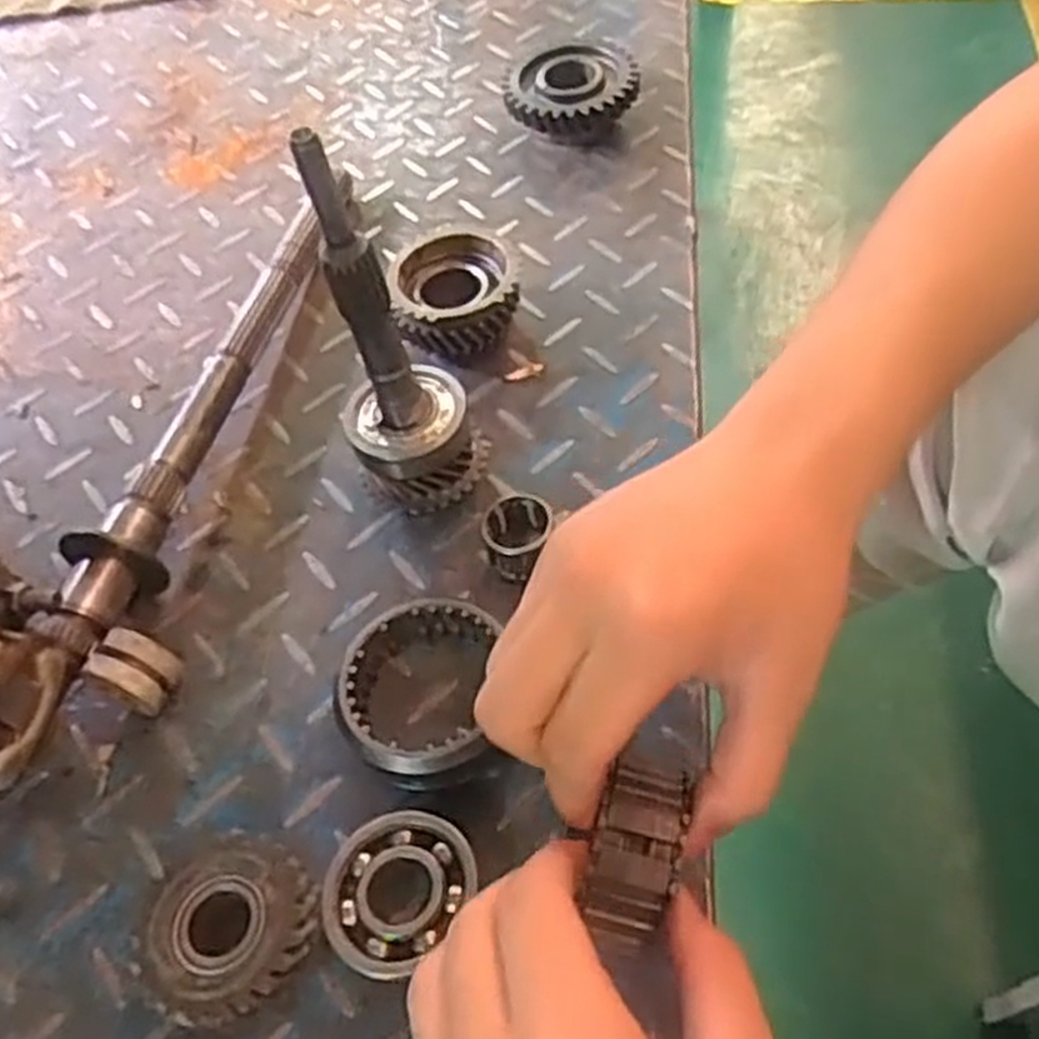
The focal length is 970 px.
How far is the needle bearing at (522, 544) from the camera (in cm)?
39.3
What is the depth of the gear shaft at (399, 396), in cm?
37.2
